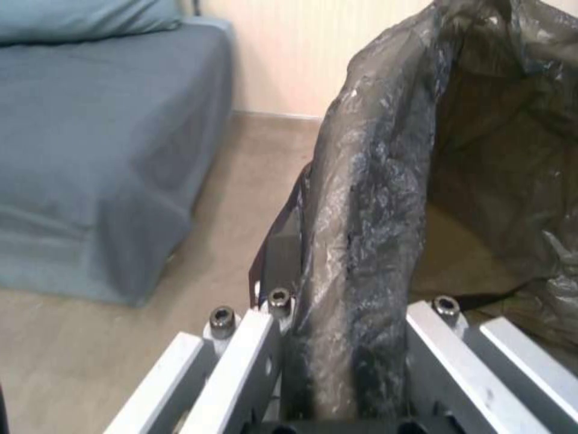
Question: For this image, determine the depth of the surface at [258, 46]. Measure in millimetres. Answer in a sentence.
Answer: In this image, the depth of the surface at [258, 46] is roughly 1134 millimetres.

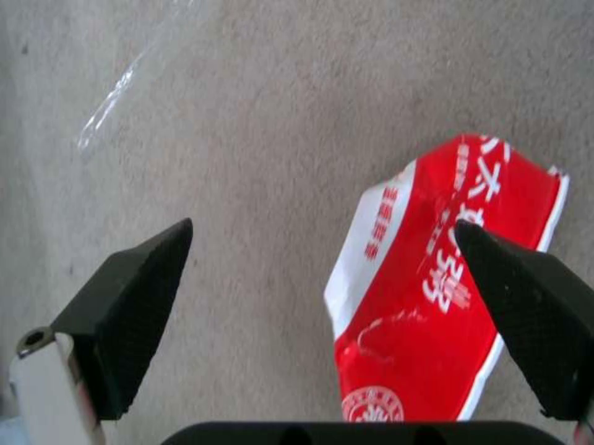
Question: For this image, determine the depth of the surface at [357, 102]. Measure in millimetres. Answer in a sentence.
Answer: In this image, the depth of the surface at [357, 102] is roughly 230 millimetres.

